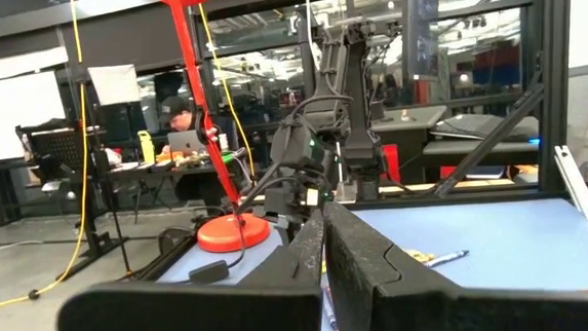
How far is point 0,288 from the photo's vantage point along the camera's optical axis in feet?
8.302

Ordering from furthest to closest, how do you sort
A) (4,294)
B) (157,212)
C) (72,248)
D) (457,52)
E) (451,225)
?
(157,212) → (457,52) → (72,248) → (4,294) → (451,225)

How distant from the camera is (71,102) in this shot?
357.2cm

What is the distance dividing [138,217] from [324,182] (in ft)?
12.581

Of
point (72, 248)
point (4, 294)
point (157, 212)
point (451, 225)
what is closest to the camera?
point (451, 225)

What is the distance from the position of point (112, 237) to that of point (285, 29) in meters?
2.798

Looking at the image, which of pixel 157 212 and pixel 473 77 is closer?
pixel 473 77

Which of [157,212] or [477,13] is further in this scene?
[157,212]

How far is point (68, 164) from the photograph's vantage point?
226.4 cm

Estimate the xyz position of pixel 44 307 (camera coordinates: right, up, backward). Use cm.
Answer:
(-167.0, -95.1, -215.9)

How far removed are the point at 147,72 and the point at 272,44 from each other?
1.395m

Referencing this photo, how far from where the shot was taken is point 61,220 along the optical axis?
13.376 ft

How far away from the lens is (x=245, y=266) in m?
0.563

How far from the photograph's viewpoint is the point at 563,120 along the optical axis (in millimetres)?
649

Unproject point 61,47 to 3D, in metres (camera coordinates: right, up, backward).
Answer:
(-2.582, 1.301, -3.551)

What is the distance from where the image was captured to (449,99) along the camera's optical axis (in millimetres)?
3536

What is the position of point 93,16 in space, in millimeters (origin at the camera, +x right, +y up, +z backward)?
(-2167, 1603, -3478)

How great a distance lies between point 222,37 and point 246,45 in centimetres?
30.4

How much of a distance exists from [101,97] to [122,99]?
220 millimetres

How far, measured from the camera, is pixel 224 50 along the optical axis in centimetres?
373.5

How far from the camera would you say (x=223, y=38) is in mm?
3735

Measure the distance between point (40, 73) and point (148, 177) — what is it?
233.2 cm
